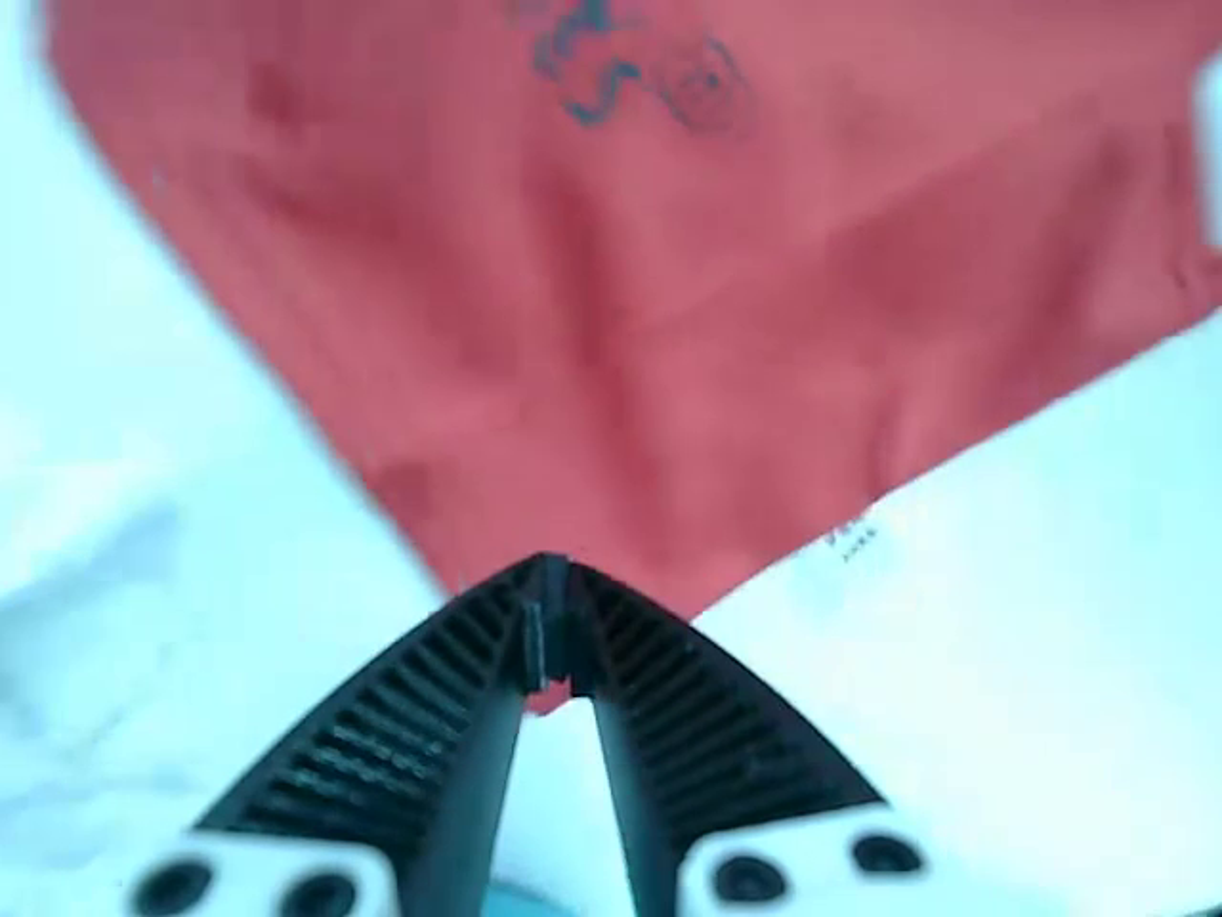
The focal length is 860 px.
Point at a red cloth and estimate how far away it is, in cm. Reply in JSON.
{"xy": [634, 285], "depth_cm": 16.5}
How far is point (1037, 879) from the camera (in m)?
0.200
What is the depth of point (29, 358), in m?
0.182
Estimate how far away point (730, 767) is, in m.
0.088
